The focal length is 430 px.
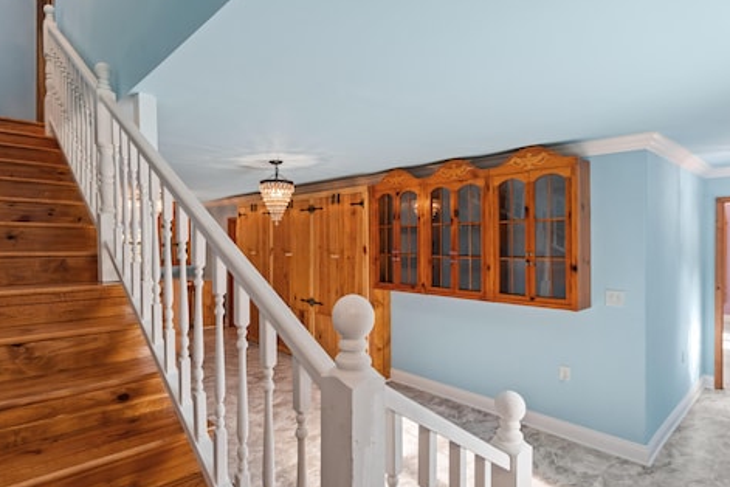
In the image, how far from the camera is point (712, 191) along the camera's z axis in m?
4.65

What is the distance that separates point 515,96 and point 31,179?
8.59 ft

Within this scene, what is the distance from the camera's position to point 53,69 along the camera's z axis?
106 inches

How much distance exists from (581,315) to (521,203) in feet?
3.17

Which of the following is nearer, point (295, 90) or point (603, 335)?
point (295, 90)

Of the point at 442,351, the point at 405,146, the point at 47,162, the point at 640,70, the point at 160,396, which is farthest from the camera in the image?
the point at 442,351

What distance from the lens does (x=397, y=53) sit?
1597mm

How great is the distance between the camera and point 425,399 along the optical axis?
412cm

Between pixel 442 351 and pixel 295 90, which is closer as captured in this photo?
pixel 295 90

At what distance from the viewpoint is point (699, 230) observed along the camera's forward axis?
14.9 feet

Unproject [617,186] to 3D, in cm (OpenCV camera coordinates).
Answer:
(177, -41, 324)

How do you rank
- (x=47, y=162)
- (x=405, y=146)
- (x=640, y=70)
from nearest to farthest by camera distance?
(x=640, y=70), (x=47, y=162), (x=405, y=146)

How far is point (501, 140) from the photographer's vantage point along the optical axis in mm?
3081

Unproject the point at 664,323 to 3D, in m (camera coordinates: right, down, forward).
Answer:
(2.25, 0.61, 3.51)

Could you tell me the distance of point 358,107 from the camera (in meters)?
2.25

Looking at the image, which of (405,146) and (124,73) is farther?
(405,146)

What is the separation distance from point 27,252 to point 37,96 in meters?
3.22

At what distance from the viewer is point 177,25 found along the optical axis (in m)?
1.45

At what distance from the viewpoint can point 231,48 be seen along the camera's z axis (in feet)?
4.93

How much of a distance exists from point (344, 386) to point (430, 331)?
3.61 m

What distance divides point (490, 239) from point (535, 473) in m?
1.62

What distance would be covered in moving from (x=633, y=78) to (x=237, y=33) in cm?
168

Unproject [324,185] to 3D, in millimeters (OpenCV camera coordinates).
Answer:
(-503, -693, 5023)
